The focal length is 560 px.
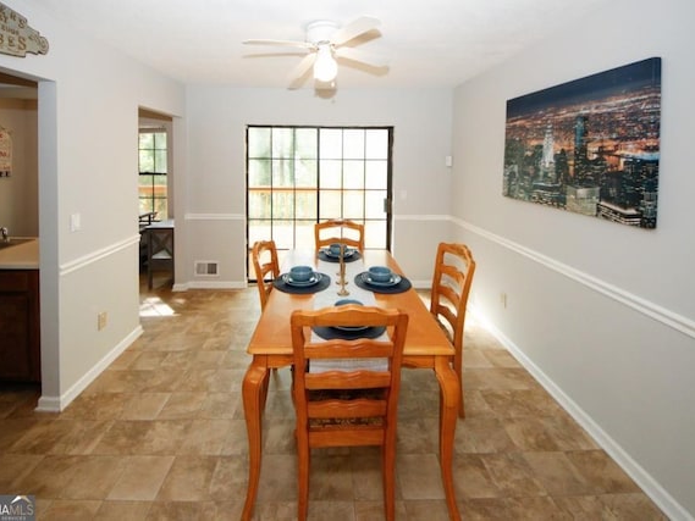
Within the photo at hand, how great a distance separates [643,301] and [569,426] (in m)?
0.95

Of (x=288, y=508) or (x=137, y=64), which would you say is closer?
(x=288, y=508)

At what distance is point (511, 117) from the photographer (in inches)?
170

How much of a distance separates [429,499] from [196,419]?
1.46 meters

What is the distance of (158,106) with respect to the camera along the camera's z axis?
518cm

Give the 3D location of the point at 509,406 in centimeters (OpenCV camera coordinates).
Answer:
(99, 89, 341)

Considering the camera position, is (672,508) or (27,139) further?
(27,139)

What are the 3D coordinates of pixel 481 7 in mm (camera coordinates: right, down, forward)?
(727, -1368, 3027)

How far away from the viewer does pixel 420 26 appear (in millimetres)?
3433

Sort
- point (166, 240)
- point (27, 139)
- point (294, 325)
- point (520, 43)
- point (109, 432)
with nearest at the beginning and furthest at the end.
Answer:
point (294, 325) < point (109, 432) < point (520, 43) < point (27, 139) < point (166, 240)

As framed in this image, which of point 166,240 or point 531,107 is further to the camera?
point 166,240

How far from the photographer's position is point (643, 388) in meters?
2.60

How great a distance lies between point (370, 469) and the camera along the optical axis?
2697mm

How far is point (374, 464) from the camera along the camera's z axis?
2.74 meters

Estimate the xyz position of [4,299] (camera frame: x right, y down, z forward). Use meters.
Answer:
(-2.09, 0.24, 3.42)

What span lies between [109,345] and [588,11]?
3782mm

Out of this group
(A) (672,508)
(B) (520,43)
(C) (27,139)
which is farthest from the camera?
(C) (27,139)

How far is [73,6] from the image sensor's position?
3.02 m

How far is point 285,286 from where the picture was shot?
3.09 metres

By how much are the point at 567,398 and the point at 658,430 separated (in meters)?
0.91

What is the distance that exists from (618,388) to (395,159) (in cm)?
417

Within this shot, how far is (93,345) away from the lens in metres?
3.80

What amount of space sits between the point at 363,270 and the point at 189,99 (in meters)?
3.66
